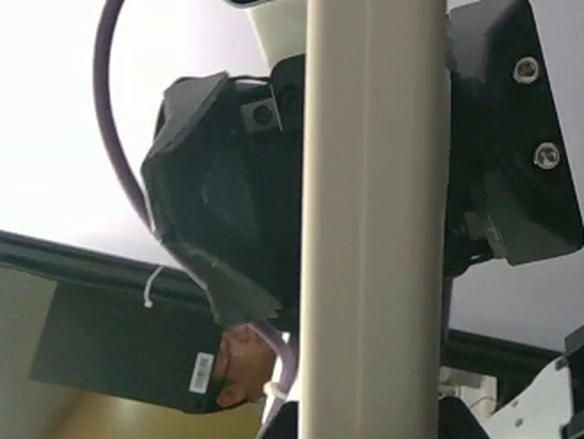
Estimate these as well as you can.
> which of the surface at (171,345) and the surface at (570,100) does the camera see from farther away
the surface at (171,345)
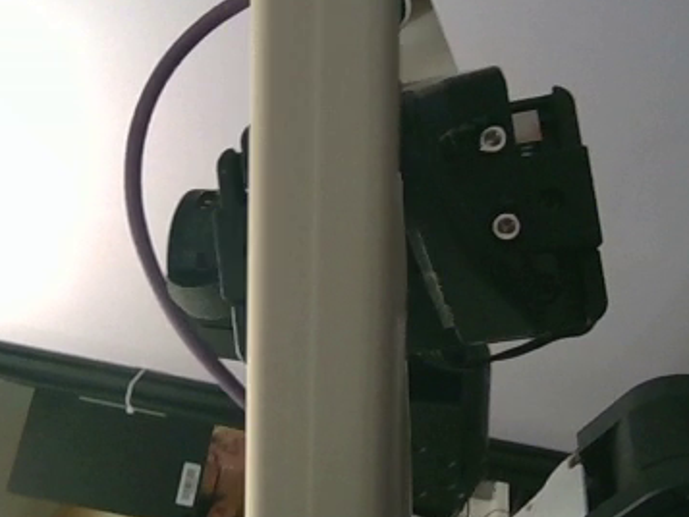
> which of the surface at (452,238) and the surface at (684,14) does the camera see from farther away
the surface at (684,14)
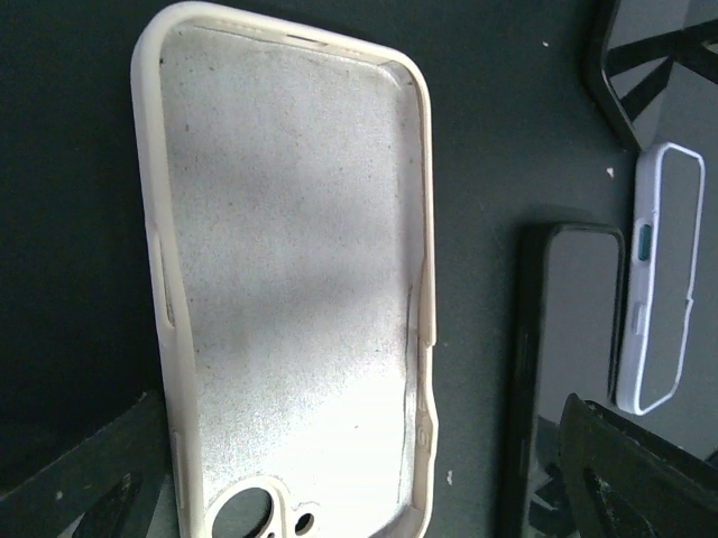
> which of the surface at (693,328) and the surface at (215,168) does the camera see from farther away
the surface at (693,328)
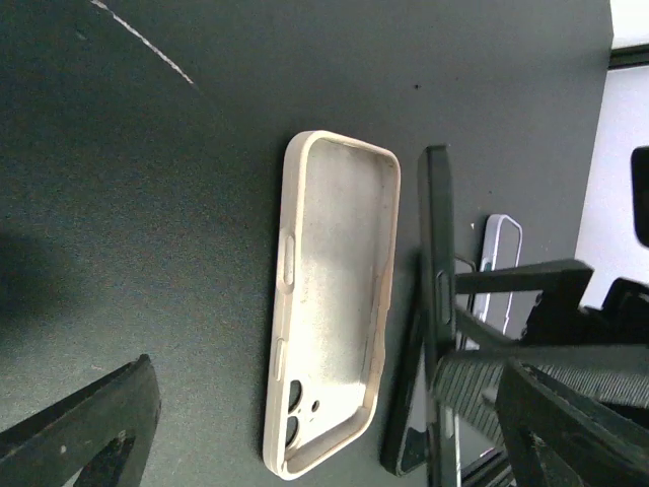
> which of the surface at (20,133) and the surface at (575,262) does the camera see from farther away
the surface at (575,262)
